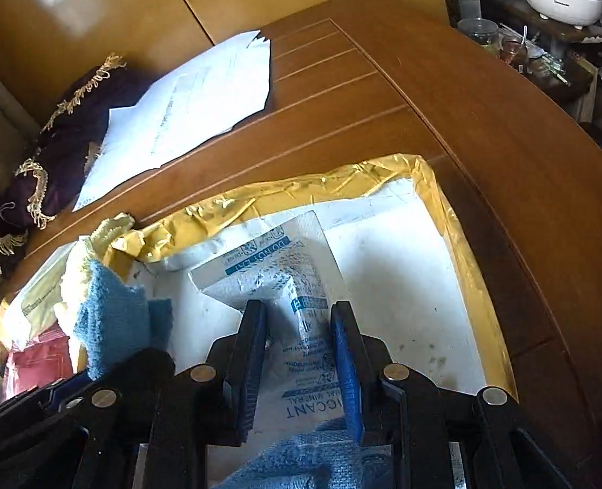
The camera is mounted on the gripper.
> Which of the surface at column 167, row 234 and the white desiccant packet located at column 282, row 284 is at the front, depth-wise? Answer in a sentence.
When the surface at column 167, row 234 and the white desiccant packet located at column 282, row 284 are compared by distance to the camera, the closer is the white desiccant packet located at column 282, row 284.
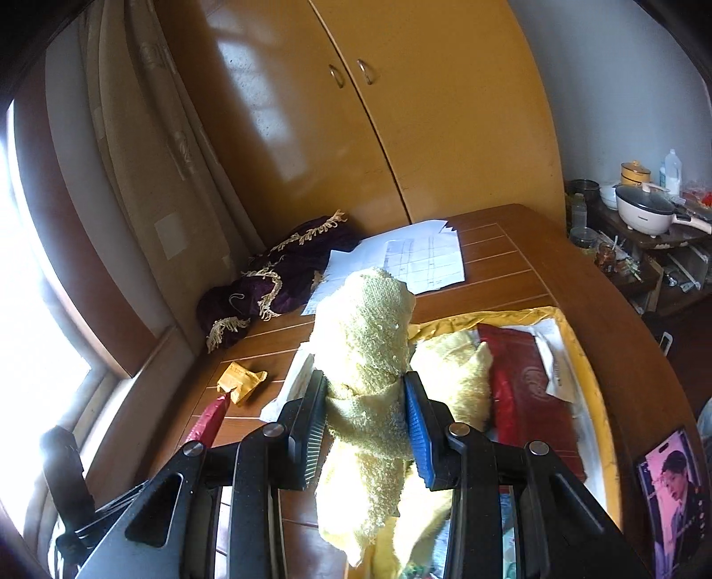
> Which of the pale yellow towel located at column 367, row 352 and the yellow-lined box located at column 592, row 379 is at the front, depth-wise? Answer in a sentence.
When the pale yellow towel located at column 367, row 352 and the yellow-lined box located at column 592, row 379 are compared by distance to the camera, the closer is the pale yellow towel.
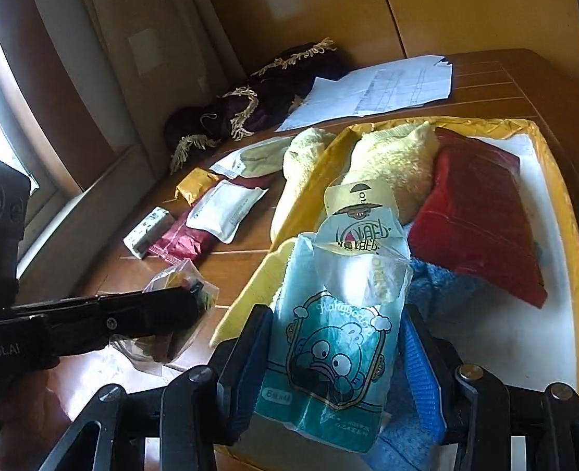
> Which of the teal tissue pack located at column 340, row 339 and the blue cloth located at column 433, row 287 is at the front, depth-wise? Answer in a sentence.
When the teal tissue pack located at column 340, row 339 and the blue cloth located at column 433, row 287 are compared by distance to the camera, the closer is the teal tissue pack.
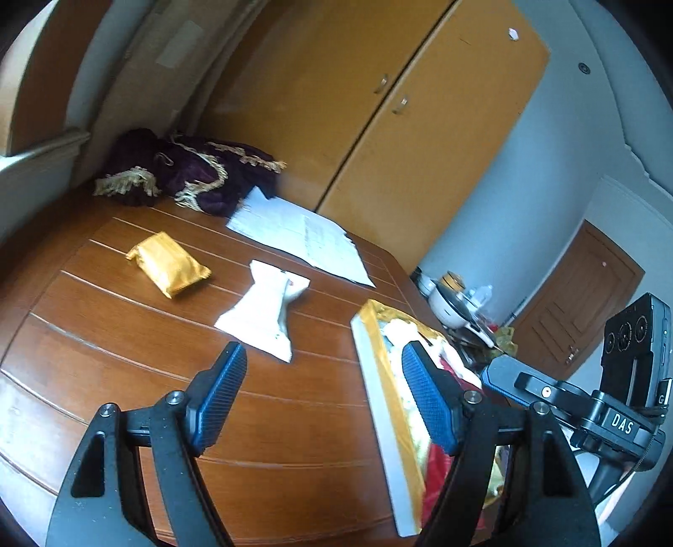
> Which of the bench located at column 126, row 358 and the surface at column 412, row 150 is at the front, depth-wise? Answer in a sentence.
When the bench located at column 126, row 358 and the surface at column 412, row 150 are compared by distance to the camera, the closer is the bench located at column 126, row 358.
